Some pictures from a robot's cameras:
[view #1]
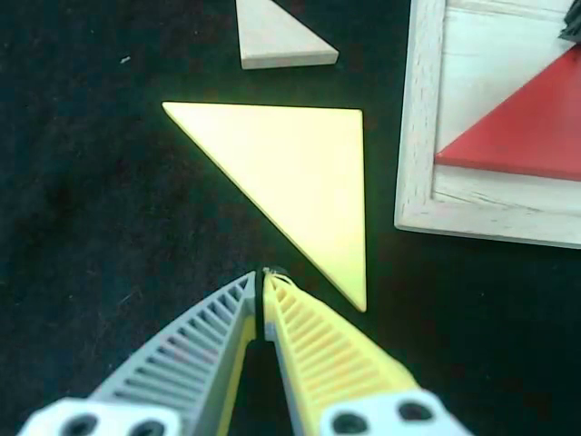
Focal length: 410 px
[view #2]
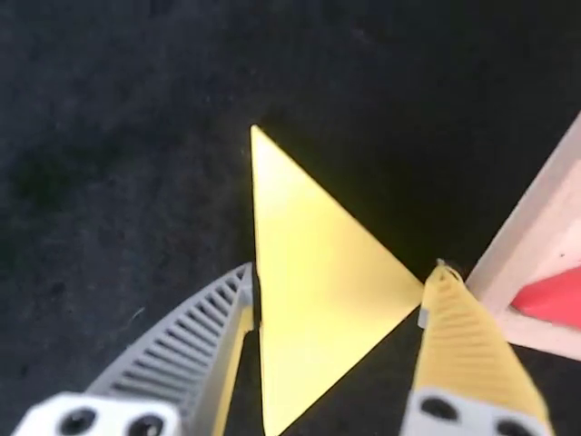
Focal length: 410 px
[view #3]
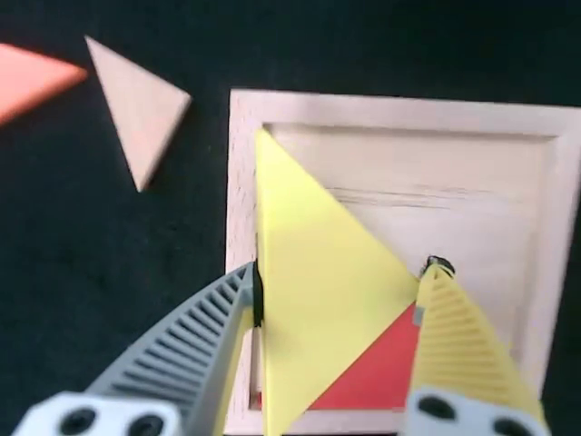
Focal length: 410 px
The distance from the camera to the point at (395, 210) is 5.3 inches.
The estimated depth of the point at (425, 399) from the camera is 2.9 inches.
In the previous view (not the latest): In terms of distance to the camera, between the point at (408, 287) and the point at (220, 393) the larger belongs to the point at (408, 287).
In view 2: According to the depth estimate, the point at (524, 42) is 3.4 inches from the camera.
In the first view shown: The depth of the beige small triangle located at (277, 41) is 5.8 inches.
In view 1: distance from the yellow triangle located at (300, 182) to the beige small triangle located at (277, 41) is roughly 2.0 inches
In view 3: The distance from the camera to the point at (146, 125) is 5.1 inches.
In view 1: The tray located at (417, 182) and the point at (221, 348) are 3.4 inches apart.
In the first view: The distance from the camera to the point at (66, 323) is 5.4 inches.
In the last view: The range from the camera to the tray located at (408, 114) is 5.0 inches.
